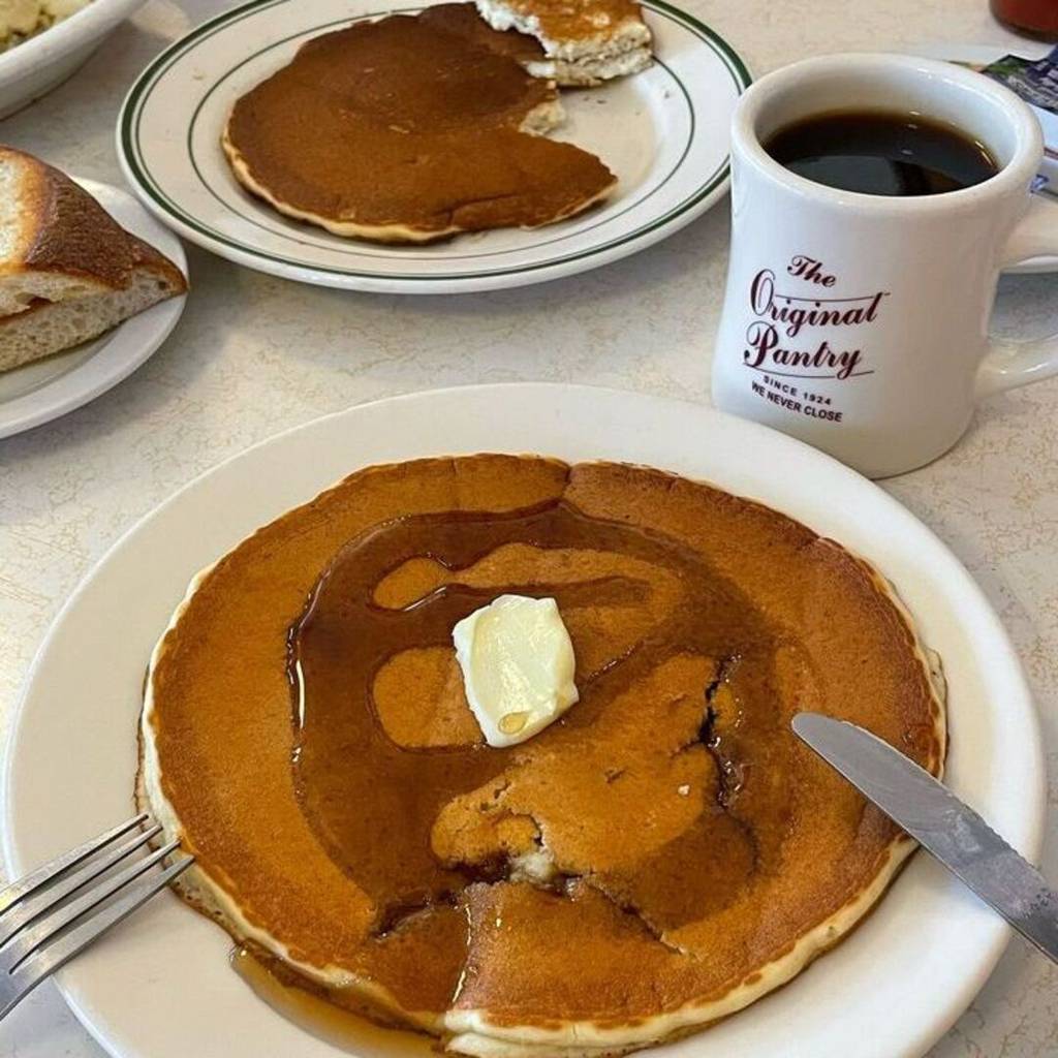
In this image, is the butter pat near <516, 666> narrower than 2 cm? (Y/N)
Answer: N
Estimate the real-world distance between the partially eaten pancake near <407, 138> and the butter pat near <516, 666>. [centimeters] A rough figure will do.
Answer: Roughly 31 cm.
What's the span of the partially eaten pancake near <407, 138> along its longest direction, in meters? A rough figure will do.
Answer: Estimated 0.16 m.
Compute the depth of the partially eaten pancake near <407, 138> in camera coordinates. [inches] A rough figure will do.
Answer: Close to 30 in.
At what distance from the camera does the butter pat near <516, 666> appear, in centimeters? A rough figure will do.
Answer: 53 cm, roughly.
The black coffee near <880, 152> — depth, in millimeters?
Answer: Looks like 615 mm.
